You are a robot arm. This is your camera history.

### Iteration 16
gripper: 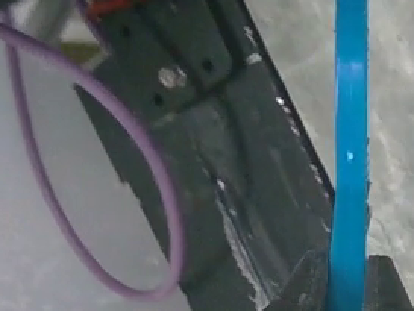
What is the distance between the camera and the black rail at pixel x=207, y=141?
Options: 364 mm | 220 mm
364 mm
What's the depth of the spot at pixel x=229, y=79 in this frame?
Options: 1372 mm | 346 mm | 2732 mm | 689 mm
346 mm
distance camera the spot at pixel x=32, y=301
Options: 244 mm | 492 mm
492 mm
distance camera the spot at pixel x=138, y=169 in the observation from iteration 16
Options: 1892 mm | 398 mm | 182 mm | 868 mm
398 mm

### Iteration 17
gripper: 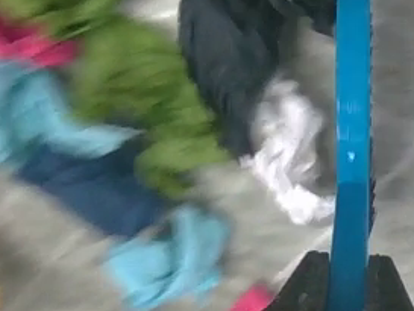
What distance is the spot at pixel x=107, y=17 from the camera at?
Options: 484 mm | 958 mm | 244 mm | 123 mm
244 mm

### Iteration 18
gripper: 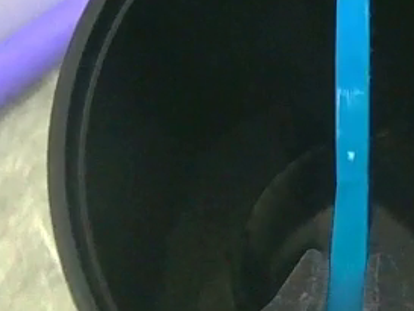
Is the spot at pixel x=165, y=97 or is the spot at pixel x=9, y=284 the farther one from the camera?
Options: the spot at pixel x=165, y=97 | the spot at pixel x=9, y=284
the spot at pixel x=9, y=284
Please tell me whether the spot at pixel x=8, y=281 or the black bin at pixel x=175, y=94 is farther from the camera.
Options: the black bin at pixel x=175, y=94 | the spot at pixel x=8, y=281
the spot at pixel x=8, y=281

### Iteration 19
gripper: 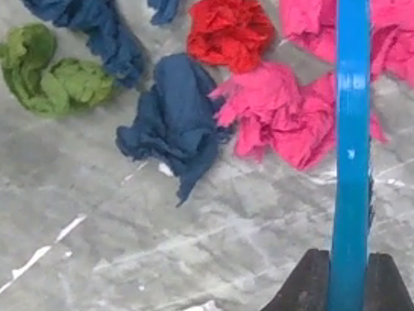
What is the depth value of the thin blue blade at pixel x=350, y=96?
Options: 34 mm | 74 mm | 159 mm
159 mm
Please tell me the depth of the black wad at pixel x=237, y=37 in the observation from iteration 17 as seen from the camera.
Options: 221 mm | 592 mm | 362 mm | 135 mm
221 mm
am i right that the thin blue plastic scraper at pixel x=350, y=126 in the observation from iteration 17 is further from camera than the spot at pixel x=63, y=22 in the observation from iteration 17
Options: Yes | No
No
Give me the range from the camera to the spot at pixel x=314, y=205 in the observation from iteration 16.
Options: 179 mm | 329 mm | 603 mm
329 mm
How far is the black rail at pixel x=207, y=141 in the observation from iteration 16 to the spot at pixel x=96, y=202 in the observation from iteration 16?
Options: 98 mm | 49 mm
98 mm
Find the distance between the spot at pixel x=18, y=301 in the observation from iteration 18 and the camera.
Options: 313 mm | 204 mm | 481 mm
481 mm
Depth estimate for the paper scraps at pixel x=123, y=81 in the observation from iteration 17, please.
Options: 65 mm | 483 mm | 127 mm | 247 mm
247 mm
